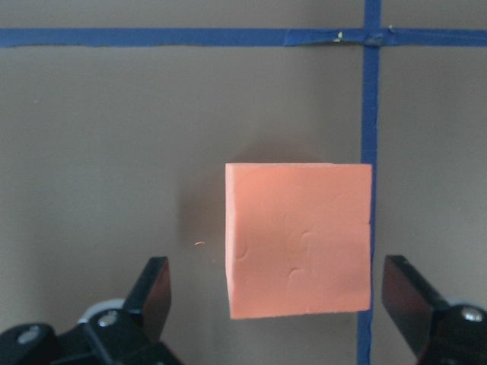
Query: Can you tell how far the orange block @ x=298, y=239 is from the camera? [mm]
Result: approx. 145 mm
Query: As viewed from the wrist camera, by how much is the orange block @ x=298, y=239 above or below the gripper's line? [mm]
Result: 17 mm up
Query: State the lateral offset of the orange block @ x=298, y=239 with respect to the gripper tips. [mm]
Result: 9 mm to the right
